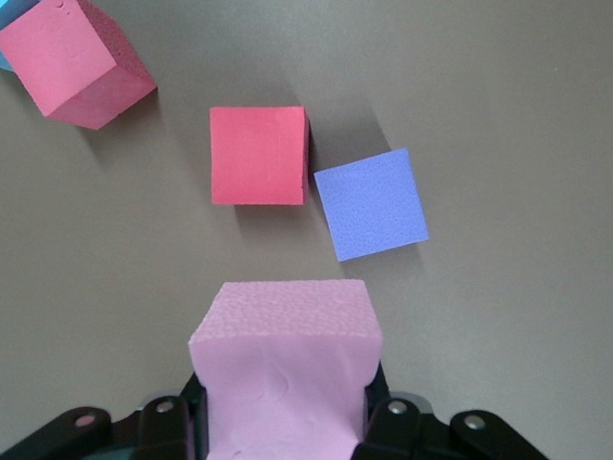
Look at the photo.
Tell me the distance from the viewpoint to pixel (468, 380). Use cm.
Depth: 34.0 cm.
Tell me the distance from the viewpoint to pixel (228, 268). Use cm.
Depth: 34.0 cm.
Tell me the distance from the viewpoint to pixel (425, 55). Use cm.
Depth: 31.0 cm.
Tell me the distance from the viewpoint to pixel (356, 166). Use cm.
Depth: 26.5 cm.
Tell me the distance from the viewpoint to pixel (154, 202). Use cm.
Depth: 33.7 cm.
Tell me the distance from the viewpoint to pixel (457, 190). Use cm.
Depth: 32.1 cm.
